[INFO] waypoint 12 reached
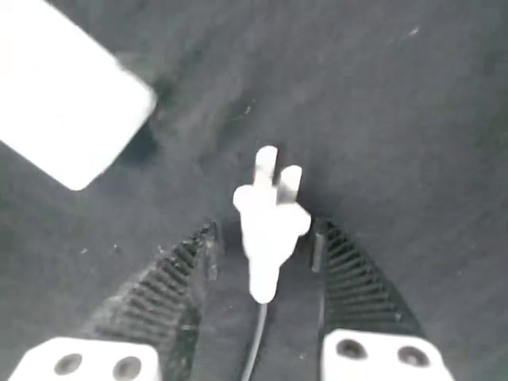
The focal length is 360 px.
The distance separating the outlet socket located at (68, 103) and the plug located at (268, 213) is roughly 62 mm.
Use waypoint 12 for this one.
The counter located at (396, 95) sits 102 mm from the camera.
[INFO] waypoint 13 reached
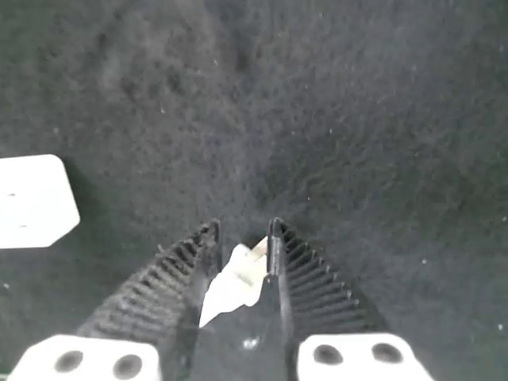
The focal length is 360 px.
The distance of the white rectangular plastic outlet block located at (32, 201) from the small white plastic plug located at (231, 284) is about 81 mm.
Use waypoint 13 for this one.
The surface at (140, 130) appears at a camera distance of 131 mm.
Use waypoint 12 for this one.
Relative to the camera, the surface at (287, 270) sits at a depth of 131 mm.
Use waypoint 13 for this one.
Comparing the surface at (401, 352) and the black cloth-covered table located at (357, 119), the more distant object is the black cloth-covered table located at (357, 119).
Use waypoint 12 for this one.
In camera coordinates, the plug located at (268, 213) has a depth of 111 mm.
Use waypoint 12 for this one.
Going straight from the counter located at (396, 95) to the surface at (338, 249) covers 47 mm.
